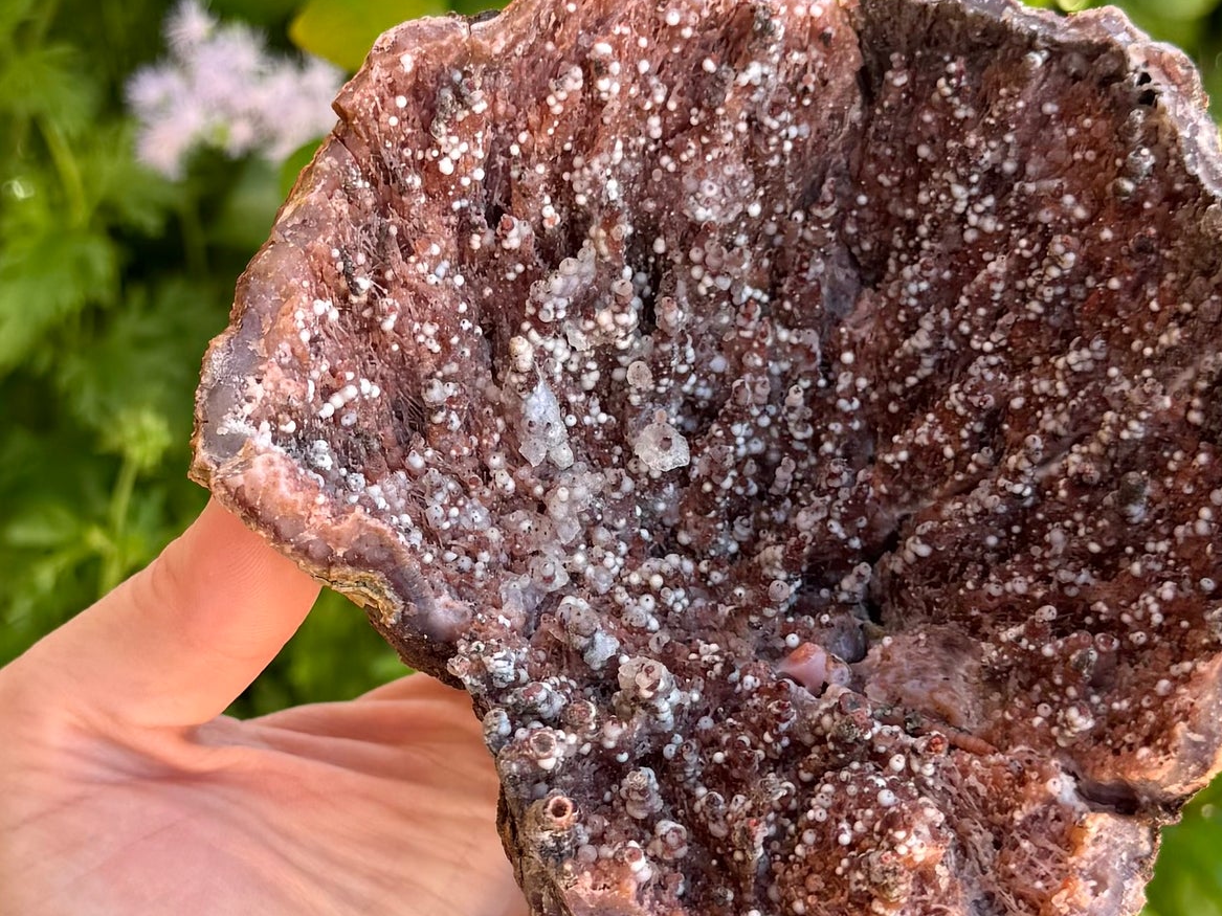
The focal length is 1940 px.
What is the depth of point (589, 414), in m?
0.28
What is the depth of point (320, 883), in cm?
32.2
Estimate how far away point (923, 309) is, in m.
0.28
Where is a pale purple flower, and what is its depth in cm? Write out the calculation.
Location: (224, 95)
Edges: (126, 93), (331, 95)
Size in the image = sqrt((331 - 126)^2 + (95 - 93)^2) = 205 px
True size ≈ 3.8 cm
Depth = focal length * true size / size in the image = 1940 * 3.8 / 205 = 36.0 cm
